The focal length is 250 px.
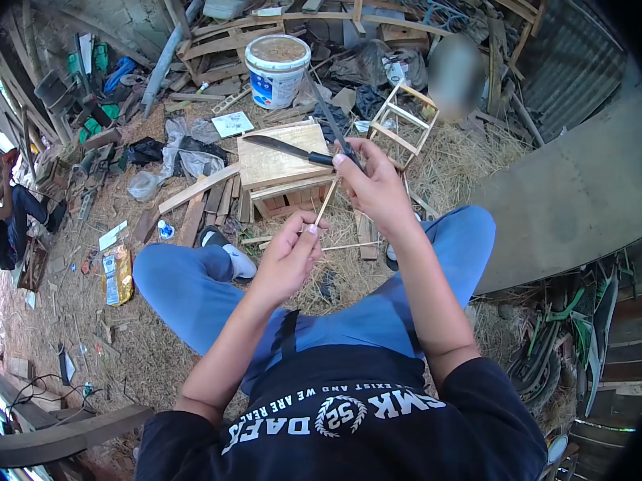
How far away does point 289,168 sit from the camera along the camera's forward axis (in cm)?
74.0

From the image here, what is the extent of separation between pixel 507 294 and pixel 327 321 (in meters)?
1.06

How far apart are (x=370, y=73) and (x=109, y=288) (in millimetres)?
1798

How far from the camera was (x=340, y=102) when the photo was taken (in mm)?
1109

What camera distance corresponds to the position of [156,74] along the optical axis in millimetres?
927

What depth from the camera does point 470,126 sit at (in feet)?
3.73

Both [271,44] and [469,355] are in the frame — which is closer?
[469,355]

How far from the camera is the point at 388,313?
44.3 centimetres

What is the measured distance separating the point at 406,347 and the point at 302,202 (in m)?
0.68

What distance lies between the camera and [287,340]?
1.429 ft

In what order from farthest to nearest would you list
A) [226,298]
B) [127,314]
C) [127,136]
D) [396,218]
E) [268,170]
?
[127,136] → [127,314] → [268,170] → [226,298] → [396,218]

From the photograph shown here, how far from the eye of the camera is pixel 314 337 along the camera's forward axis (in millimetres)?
446

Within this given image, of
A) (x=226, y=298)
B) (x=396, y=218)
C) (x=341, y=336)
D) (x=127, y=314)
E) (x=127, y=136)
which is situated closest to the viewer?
(x=396, y=218)

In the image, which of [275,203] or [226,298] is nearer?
[226,298]

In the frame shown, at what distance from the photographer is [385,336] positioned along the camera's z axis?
0.42m

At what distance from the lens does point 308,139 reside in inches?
30.28

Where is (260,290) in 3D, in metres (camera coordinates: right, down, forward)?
(-0.075, 0.062, 0.298)

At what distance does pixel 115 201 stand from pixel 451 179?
168.8cm

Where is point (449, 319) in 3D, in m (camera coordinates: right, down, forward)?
(0.196, 0.119, 0.324)

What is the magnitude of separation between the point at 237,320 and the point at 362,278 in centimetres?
66.7

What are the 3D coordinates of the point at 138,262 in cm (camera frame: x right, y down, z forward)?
(-39.5, 4.6, 42.7)

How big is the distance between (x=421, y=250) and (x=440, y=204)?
2.813 ft

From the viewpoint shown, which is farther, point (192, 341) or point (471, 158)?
point (471, 158)
